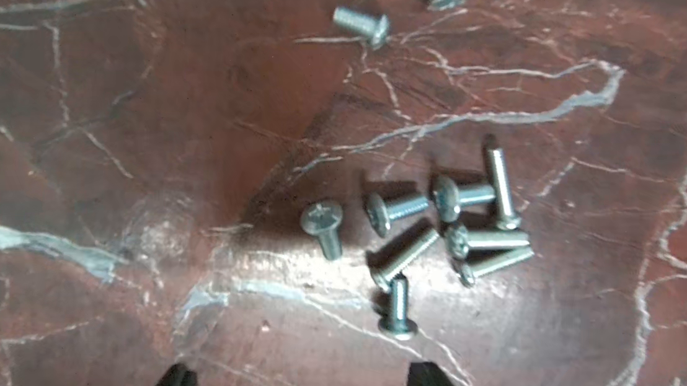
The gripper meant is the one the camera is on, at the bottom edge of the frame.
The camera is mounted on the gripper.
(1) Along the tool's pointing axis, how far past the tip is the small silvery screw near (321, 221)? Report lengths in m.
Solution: 0.032
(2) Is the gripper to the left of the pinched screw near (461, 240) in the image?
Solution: Yes
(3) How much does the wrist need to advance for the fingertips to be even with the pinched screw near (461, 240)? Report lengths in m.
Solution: 0.031
